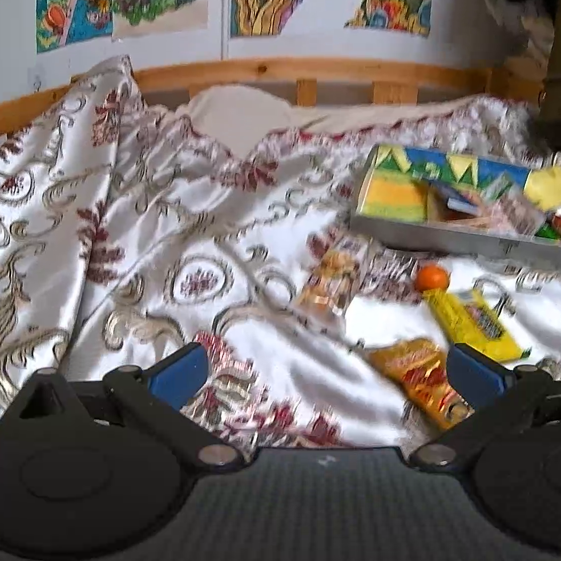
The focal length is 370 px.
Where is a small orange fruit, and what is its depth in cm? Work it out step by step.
Location: (431, 279)
Edge pixels: (415, 278), (449, 275)
Apparent size = sqrt((449 - 415)**2 + (278 - 275)**2) = 34 px
Physical size ~ 3.5 cm
Depth = focal length * physical size / apparent size = 370 * 3.5 / 34 = 38.1 cm
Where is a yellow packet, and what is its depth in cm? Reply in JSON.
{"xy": [473, 324], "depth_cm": 29.2}
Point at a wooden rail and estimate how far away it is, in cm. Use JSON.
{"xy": [274, 73], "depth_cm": 81.3}
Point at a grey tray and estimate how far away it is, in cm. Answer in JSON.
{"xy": [476, 245], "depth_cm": 40.4}
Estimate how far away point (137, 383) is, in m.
0.083
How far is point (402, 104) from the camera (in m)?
0.900
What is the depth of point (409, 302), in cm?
34.7
